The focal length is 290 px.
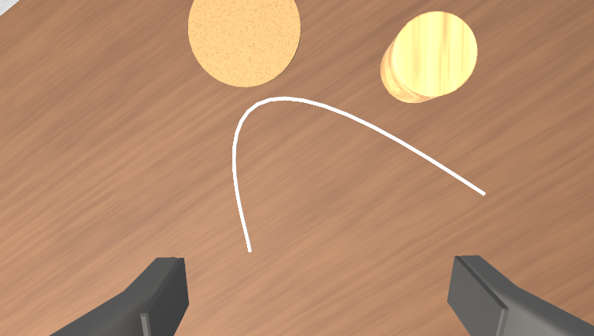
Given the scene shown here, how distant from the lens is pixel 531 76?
230 millimetres

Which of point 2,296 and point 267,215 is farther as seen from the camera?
point 2,296

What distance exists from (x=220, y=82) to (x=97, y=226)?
0.587ft

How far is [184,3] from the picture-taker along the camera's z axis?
249 millimetres

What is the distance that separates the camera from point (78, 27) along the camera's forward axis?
26.0 cm

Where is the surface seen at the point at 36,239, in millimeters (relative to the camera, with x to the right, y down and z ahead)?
(-249, 68, 288)

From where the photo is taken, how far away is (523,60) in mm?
229

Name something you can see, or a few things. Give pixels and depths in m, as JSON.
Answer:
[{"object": "cylinder", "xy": [429, 57], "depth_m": 0.193}, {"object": "coaster", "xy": [244, 29], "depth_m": 0.243}]

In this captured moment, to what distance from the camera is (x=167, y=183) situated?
0.27m

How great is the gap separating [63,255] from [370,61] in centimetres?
33.8

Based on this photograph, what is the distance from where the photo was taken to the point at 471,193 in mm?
245

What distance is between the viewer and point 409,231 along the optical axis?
254mm

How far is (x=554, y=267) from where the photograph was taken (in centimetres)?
24.6

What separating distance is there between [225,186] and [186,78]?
3.99 inches

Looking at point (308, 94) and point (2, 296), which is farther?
point (2, 296)

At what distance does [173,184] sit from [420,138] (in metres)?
0.23

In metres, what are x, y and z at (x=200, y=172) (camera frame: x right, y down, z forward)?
(-0.088, 0.004, 0.265)
